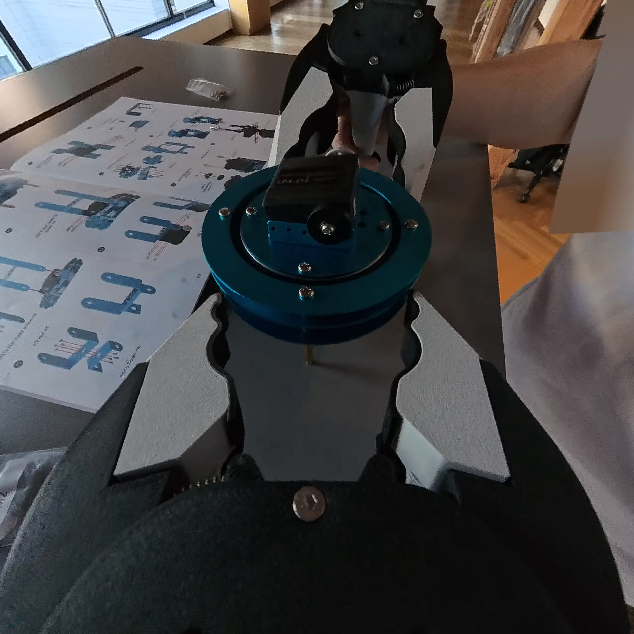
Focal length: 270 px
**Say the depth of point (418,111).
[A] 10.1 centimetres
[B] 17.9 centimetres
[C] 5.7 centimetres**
[B] 17.9 centimetres

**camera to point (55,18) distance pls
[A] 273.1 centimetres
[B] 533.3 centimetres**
[A] 273.1 centimetres

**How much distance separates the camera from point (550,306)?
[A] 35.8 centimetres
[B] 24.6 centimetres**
[B] 24.6 centimetres

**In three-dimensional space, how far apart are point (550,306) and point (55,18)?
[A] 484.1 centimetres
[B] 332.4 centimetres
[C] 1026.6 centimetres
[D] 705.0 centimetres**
[A] 484.1 centimetres

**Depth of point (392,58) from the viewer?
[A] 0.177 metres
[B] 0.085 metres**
[A] 0.177 metres

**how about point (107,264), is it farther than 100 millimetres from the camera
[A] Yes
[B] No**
[A] Yes

